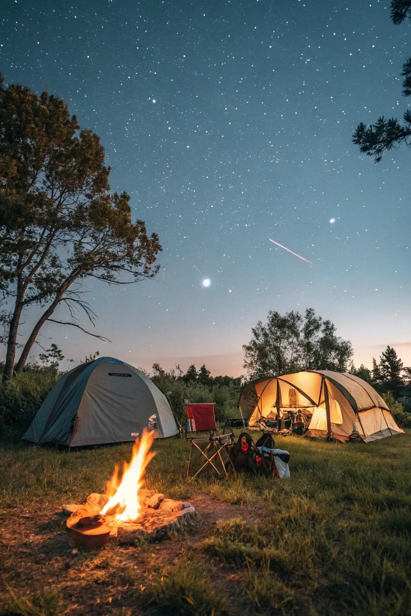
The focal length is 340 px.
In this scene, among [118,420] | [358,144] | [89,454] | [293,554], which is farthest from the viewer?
[118,420]

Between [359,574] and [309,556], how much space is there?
1.34ft

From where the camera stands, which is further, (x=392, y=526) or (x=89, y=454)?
(x=89, y=454)

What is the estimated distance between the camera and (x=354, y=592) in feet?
7.86

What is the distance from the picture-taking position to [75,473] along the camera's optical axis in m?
5.79

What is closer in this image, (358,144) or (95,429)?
(358,144)

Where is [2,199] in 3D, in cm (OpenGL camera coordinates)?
(-644, 342, -1084)

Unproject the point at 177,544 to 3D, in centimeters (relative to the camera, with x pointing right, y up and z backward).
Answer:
(-28, -231, -331)

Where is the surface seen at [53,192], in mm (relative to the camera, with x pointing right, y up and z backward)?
(-5984, 4527, -13484)

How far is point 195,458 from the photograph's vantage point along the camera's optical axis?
7012mm

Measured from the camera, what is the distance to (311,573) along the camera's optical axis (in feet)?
8.68

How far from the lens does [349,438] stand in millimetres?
9505

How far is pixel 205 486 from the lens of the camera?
5.18m

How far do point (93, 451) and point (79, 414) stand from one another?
102cm

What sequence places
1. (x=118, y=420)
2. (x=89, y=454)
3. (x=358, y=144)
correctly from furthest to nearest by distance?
(x=118, y=420) > (x=89, y=454) > (x=358, y=144)

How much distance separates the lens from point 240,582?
2.61 m

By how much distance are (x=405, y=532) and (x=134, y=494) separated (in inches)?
116

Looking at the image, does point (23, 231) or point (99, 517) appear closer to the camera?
point (99, 517)

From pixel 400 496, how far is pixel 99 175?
1459 cm

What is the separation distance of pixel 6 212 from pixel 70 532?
34.9 feet

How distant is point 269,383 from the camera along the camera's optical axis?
12.2 m

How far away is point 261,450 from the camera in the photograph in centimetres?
575

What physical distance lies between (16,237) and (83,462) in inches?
339
